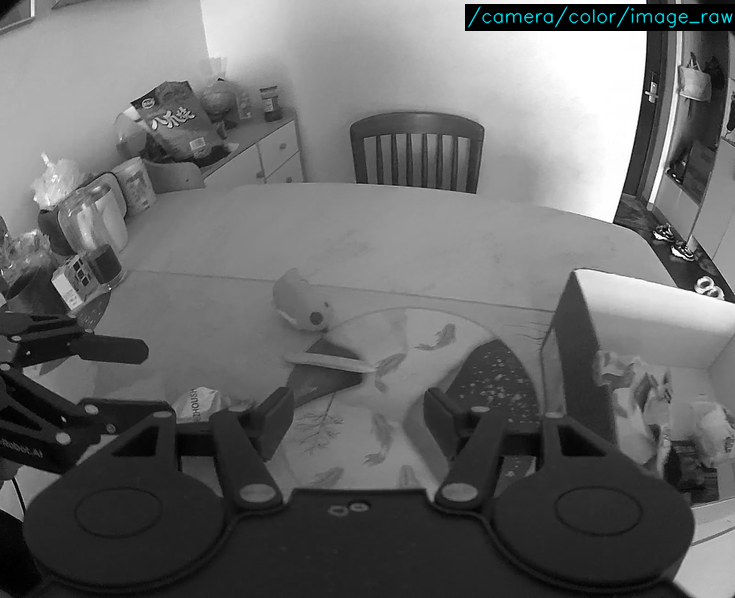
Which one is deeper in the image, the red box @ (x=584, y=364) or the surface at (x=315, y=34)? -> surface at (x=315, y=34)
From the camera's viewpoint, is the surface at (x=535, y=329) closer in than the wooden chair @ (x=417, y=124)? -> Yes
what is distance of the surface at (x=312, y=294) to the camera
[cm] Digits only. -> 35.9
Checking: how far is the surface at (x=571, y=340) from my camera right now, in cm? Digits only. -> 24.8
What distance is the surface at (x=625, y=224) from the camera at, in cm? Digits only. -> 191.1
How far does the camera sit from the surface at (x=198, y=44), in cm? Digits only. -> 91.9
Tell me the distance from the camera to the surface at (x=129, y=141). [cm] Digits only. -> 70.8
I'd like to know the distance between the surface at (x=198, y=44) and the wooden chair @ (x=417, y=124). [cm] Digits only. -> 93.2
